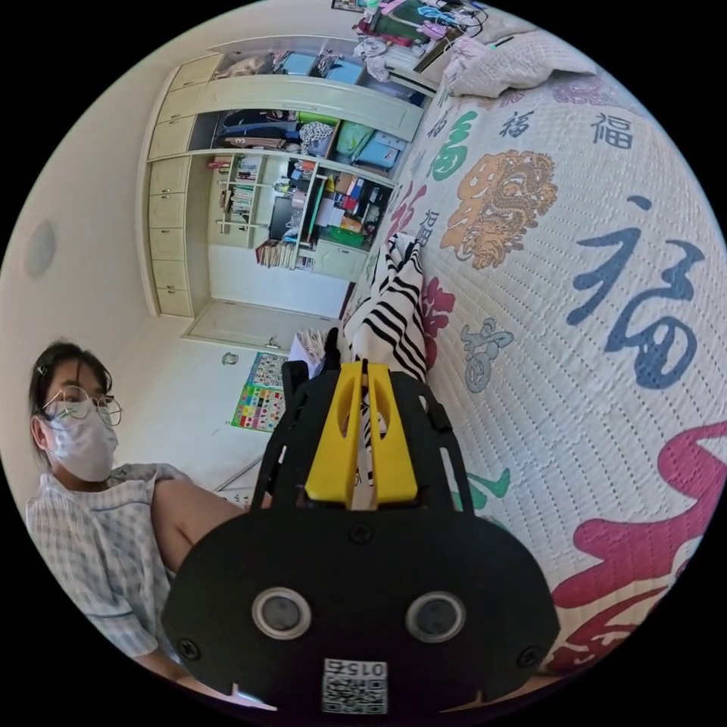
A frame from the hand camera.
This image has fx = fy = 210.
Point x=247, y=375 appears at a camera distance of 74.3 in.
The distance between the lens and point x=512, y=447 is 4.5 in.
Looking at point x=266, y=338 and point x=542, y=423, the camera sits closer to point x=542, y=423.
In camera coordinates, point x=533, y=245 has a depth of 4.3 in.
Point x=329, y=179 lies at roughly 55.3 in from the camera.
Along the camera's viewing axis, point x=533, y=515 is 3.4 in out.
